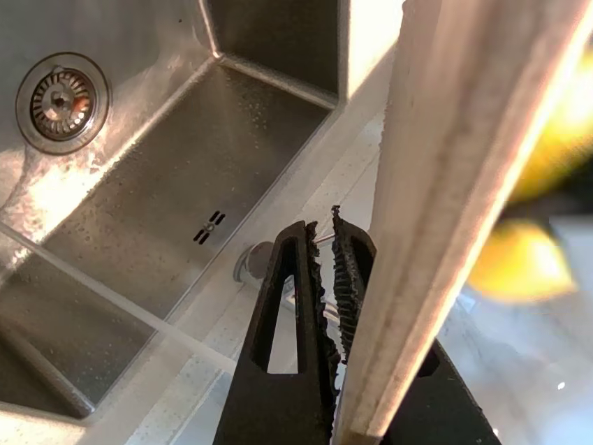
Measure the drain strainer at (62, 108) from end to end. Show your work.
Real size ≈ 11.2 cm
Opposite edges: (62, 53), (62, 154)
Size in pixels = 154 − 53 = 101 px
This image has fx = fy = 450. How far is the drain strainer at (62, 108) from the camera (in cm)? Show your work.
Distance from the camera = focal length × real size / size in pixels = 450 × 11.2 / 101 = 49.9 cm
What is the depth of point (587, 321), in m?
0.558
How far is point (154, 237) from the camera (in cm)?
55.2
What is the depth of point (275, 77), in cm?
63.5
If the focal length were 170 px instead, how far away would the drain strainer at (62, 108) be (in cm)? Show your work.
Distance from the camera = focal length × real size / size in pixels = 170 × 11.2 / 101 = 18.9 cm
